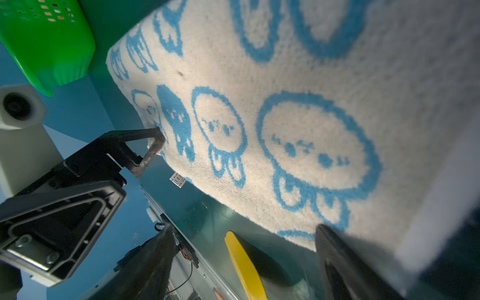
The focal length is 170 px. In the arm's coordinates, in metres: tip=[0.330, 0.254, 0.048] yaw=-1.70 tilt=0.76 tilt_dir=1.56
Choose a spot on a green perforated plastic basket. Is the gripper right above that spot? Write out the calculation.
Green perforated plastic basket: pixel (45, 32)
Spot straight below the gripper: (269, 202)
Gap right in the picture: about -0.341 m
Gap up in the picture: about 0.089 m
Picture right, in the arm's axes = (cos(yaw), sin(yaw)) = (cos(-1.70), sin(-1.70)) = (-0.129, -0.992)
Picture up, in the arm's axes = (-sin(yaw), cos(yaw)) = (0.992, -0.129)
Move = gap right * picture right + gap up * picture up = -0.341 * (-0.129, -0.992) + 0.089 * (0.992, -0.129) = (0.132, 0.327) m
New position = tip + move = (0.330, 0.254) + (0.132, 0.327) = (0.462, 0.581) m
Length of the move = sqrt(0.132^2 + 0.327^2) = 0.353 m
Lined up (within 0.02 m)? 0.353 >= 0.02, so no
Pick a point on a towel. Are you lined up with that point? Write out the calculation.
Towel: pixel (310, 103)
Spot straight below the gripper: (269, 202)
Gap right in the picture: about 0.012 m
Gap up in the picture: about 0.068 m
Picture right, in the arm's axes = (cos(yaw), sin(yaw)) = (cos(-1.70), sin(-1.70)) = (-0.129, -0.992)
Picture up, in the arm's axes = (-sin(yaw), cos(yaw)) = (0.992, -0.129)
Move = gap right * picture right + gap up * picture up = 0.012 * (-0.129, -0.992) + 0.068 * (0.992, -0.129) = (0.066, -0.021) m
New position = tip + move = (0.330, 0.254) + (0.066, -0.021) = (0.396, 0.233) m
Length of the move = sqrt(0.066^2 + (-0.021)^2) = 0.069 m
Lined up (within 0.02 m)? 0.069 >= 0.02, so no
